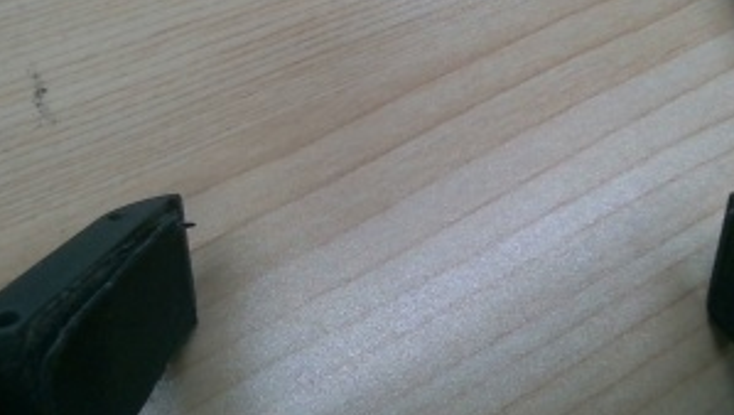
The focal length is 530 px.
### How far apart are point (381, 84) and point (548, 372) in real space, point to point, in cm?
About 7 cm apart.

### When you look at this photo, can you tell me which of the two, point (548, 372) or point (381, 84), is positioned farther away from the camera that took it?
I think point (381, 84).

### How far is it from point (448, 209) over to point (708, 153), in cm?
It comes to 6 cm.

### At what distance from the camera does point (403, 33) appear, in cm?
12 cm or so.

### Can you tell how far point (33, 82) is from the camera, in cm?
Estimated at 12 cm.

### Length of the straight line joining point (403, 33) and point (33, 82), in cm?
Just about 9 cm.

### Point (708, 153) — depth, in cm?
Point (708, 153) sits about 11 cm away.

